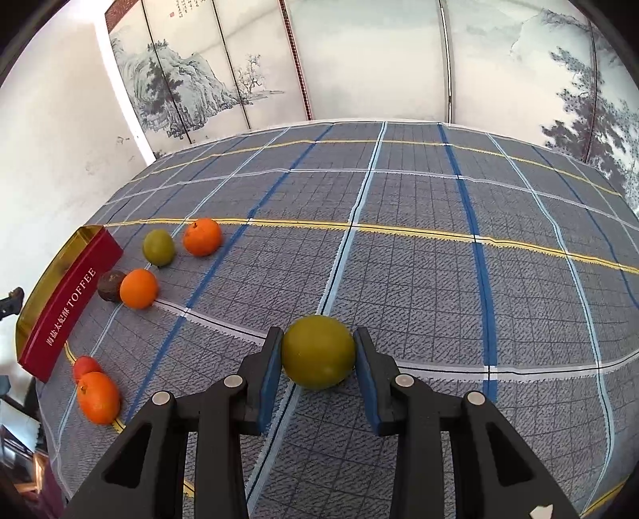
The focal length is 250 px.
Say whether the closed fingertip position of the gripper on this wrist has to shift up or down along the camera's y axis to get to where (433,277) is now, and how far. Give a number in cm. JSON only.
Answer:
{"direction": "up", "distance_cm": 3.3}

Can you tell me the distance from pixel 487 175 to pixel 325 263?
23.4cm

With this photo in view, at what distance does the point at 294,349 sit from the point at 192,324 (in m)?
0.102

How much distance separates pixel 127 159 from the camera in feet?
4.293

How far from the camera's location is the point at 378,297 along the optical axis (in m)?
0.152

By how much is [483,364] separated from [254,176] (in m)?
0.326

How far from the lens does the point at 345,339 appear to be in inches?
4.14

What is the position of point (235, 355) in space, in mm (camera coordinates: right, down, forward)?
(-51, 52, 141)

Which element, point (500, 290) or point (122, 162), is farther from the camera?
point (122, 162)

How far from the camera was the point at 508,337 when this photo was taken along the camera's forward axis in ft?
0.365

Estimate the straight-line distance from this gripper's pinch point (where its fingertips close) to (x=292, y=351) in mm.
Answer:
29

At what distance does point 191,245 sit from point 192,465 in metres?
0.176

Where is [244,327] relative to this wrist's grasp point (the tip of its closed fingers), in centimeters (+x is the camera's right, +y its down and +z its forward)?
(-4.9, 0.0, 2.5)

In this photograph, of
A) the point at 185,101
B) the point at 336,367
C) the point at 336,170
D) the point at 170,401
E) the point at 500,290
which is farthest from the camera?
the point at 185,101

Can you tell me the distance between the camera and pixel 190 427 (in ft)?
0.202

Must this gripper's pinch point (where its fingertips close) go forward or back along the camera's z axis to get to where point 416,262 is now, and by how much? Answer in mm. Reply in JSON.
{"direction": "forward", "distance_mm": 35}

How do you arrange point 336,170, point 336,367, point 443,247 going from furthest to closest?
point 336,170, point 443,247, point 336,367

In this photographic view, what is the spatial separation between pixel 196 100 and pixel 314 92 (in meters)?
0.820

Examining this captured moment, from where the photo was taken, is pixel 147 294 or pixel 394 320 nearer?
pixel 394 320

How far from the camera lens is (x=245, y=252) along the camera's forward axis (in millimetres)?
205

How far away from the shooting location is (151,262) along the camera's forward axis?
206mm

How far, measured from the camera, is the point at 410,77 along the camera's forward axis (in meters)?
0.544

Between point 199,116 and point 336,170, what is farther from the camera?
point 199,116

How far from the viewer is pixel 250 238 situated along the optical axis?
21.7 cm

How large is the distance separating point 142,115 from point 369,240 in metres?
1.930

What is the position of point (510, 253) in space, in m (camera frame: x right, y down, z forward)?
(0.153, -0.015, 0.151)

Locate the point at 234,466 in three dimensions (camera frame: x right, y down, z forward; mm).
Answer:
(-20, 48, 44)
